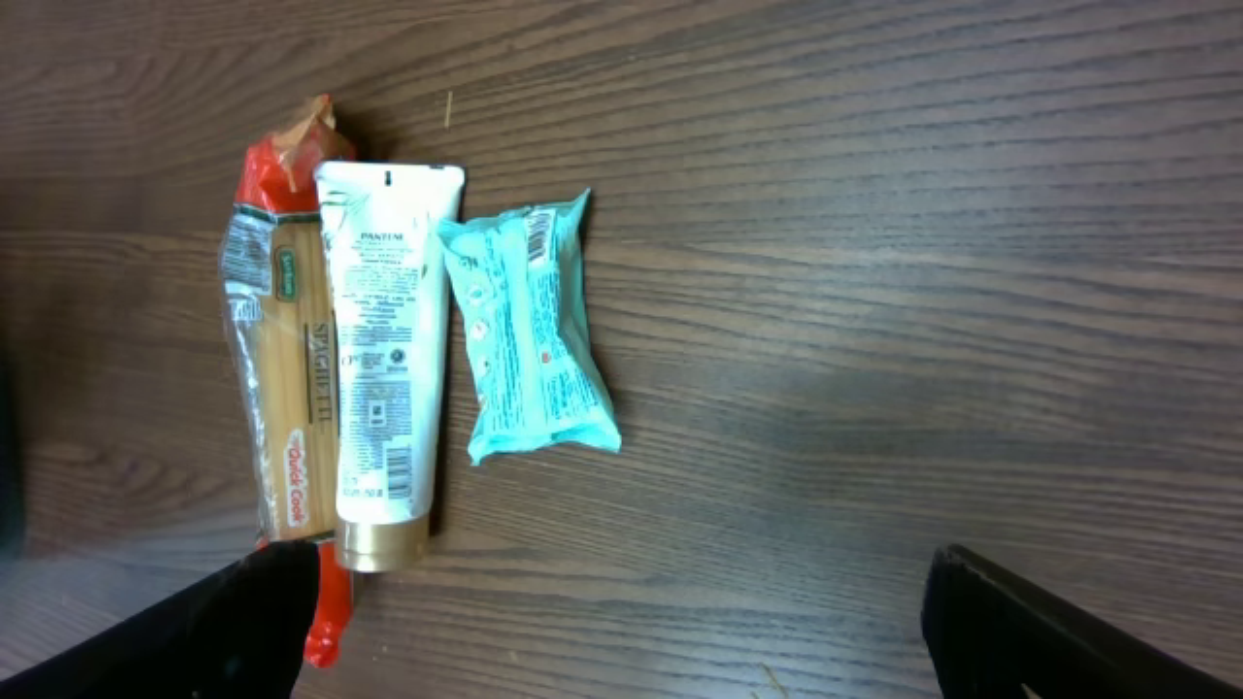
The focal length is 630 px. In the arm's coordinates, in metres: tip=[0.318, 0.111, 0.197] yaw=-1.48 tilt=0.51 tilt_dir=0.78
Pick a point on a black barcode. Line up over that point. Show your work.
Black barcode: pixel (399, 455)
Going straight down, the gripper lands at: (770, 406)
Error right in the image ≈ -0.183 m
Error up in the image ≈ -0.031 m
Image right, in the arm's axes = (cos(yaw), sin(yaw)) = (cos(-1.48), sin(-1.48)) = (0.091, -0.996)
Image up, in the arm's axes = (-sin(yaw), cos(yaw)) = (0.996, 0.091)
Move = error right × image right + error up × image up = -0.183 × (0.091, -0.996) + (-0.031) × (0.996, 0.091) = (-0.048, 0.179) m
Goal = tip + move = (0.318, 0.111) + (-0.048, 0.179) = (0.270, 0.290) m
Distance to move = √((-0.048)² + 0.179²) = 0.185 m
Lined up to begin with (within 0.02 m)? 0.185 ≥ 0.02, so no
